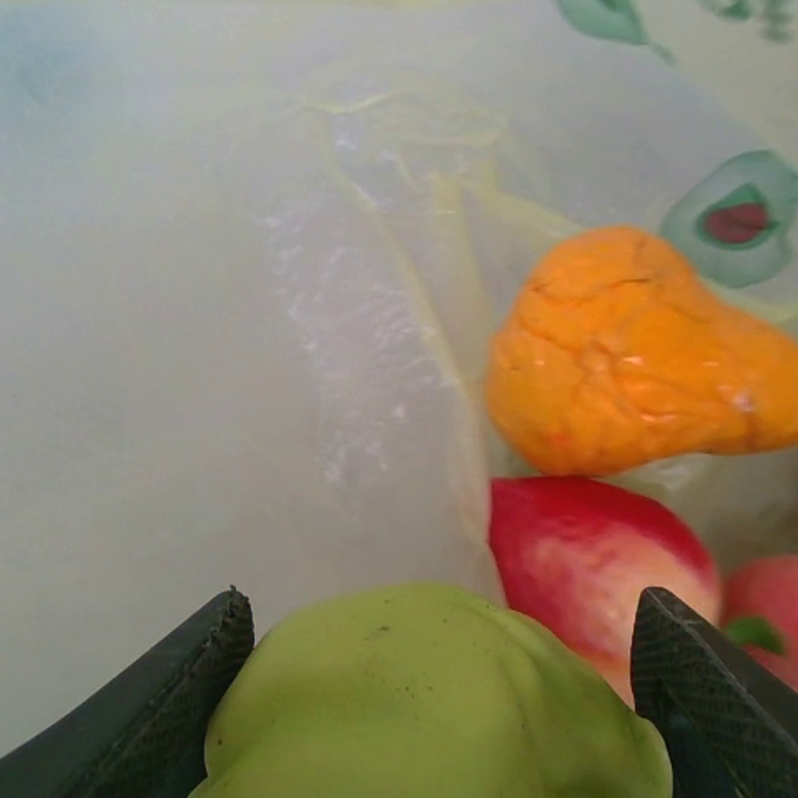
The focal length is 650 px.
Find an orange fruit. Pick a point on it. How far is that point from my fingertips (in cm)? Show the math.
Where the fingertips would meet: pixel (442, 626), depth ≈ 9.6 cm
Orange fruit: pixel (644, 358), depth ≈ 14.7 cm
Ahead = object depth − fingertip depth = 14.7 − 9.6 = 5.1 cm
Right of the fingertips ≈ 4.6 cm
Down from the fingertips ≈ -4.3 cm
Distance = √(ahead² + right² + down²) = √(5.1² + 4.6² + (-4.3)²) = 8.1 cm
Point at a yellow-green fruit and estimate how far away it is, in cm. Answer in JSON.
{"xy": [436, 699], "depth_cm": 6.9}
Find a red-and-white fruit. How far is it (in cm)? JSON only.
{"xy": [594, 557], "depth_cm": 14.4}
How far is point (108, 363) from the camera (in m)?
0.253
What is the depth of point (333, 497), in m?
0.218
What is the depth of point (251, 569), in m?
0.206
